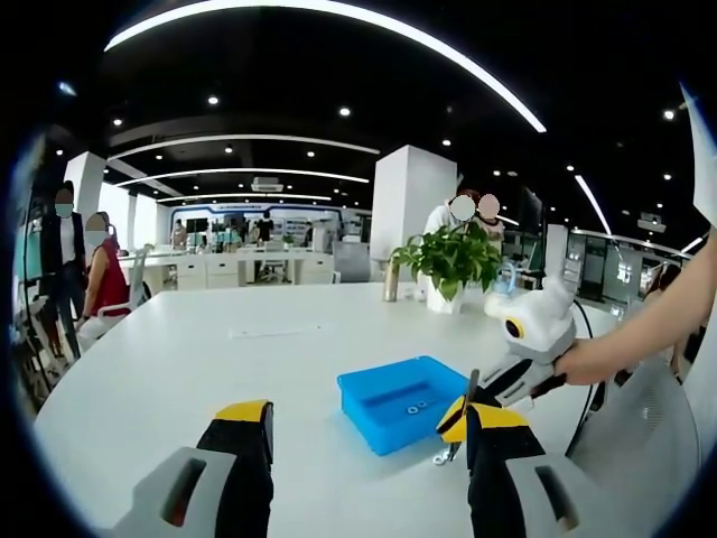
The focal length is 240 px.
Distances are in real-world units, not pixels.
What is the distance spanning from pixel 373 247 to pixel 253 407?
3.66 meters

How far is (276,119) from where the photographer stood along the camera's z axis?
230.6cm

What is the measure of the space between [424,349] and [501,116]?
2.76 metres

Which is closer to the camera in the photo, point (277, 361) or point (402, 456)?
point (402, 456)

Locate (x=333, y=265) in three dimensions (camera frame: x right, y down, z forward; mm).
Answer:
(-454, -289, 2649)

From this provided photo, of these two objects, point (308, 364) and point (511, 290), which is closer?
point (308, 364)

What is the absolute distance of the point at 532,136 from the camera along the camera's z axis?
76.80 inches

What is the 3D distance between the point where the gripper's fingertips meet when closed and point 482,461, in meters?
0.06

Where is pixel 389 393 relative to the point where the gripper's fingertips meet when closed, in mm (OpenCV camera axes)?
(21, 103, 228)

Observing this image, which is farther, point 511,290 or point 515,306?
point 511,290

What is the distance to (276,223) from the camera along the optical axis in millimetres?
4765

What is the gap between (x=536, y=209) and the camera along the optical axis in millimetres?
1619

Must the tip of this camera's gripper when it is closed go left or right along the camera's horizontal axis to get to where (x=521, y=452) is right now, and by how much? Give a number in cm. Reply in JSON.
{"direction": "right", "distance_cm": 4.8}

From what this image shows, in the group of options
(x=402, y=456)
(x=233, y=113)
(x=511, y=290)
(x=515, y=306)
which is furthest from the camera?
(x=233, y=113)

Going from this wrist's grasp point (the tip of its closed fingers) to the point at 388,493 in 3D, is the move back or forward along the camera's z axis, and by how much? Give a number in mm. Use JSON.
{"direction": "forward", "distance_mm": 61}

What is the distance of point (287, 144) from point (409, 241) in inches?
138.30

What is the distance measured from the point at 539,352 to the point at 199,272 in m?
2.78

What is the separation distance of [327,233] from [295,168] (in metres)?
2.00

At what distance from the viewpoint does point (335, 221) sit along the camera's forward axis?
496.4 cm

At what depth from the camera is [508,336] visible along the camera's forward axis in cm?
22.9

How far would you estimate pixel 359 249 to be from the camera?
2.78 m

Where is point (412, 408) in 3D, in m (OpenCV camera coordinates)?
(0.059, 0.176, 0.319)

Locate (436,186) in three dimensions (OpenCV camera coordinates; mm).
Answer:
(886, -1460, 3015)

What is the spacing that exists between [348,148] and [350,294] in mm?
3300

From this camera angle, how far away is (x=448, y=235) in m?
0.75

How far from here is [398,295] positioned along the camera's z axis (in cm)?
106.9

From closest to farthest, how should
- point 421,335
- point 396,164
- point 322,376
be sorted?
point 322,376
point 421,335
point 396,164
